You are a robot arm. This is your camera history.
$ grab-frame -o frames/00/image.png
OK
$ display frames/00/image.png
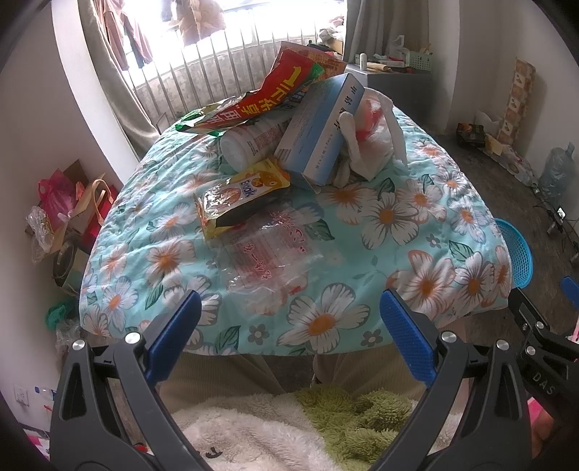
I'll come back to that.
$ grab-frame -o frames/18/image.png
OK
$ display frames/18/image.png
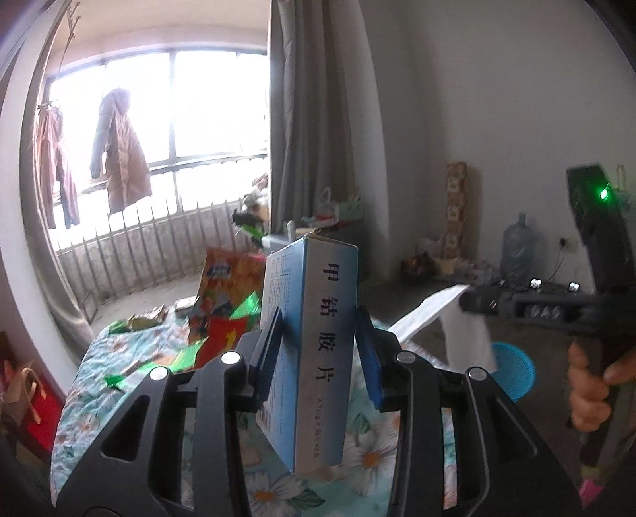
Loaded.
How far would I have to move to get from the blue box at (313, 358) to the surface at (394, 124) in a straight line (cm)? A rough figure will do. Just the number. 172
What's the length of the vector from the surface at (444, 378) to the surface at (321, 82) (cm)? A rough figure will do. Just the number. 182
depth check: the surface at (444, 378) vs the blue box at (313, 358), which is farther blue box at (313, 358)
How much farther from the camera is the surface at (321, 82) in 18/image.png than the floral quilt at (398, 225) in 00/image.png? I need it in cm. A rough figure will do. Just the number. 120
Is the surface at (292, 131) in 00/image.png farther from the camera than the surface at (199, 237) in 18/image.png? no
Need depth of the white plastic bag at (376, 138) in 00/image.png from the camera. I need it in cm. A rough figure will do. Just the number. 30
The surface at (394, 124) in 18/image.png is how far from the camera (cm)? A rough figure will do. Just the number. 146
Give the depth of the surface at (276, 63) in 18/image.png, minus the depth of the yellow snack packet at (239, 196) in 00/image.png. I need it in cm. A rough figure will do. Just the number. 97
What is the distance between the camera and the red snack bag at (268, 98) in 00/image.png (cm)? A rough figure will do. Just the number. 21
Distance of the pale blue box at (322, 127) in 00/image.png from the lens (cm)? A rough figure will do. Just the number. 21
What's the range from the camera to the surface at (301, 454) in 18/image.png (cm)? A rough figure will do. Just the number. 10
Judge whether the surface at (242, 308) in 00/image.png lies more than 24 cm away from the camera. no
